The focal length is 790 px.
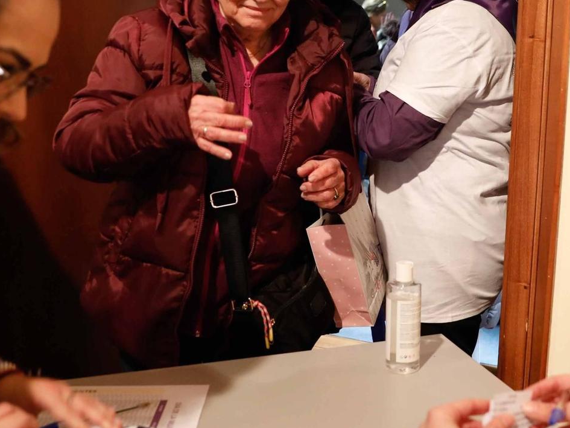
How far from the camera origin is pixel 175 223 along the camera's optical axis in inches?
63.4

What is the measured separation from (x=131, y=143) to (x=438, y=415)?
844 millimetres

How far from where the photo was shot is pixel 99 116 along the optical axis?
1.59 meters

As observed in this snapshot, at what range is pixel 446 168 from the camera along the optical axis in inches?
72.6

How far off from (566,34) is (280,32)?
2.02 feet

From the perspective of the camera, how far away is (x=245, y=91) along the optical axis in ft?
5.54

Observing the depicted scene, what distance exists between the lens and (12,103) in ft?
2.95

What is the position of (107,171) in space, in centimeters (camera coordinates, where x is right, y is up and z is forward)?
(-34, 9, 160)

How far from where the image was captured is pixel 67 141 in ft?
5.29

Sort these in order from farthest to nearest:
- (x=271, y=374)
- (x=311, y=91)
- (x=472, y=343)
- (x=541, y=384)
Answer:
(x=472, y=343) > (x=311, y=91) > (x=271, y=374) > (x=541, y=384)

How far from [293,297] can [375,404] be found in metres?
0.47

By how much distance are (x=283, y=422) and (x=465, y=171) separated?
0.85m

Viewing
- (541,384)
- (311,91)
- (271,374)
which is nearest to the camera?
(541,384)

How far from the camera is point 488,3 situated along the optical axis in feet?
5.82

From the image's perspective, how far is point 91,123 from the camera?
62.4 inches

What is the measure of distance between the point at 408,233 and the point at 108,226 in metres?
0.69

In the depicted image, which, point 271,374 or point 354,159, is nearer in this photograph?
point 271,374

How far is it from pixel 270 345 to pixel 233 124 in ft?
1.66

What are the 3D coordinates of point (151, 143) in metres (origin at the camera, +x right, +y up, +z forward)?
(-0.24, 0.13, 1.51)

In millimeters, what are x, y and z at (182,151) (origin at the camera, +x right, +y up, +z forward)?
(-199, 125, 1598)

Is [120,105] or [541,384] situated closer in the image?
[541,384]

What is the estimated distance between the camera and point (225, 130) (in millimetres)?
1474

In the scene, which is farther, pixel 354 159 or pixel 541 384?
pixel 354 159
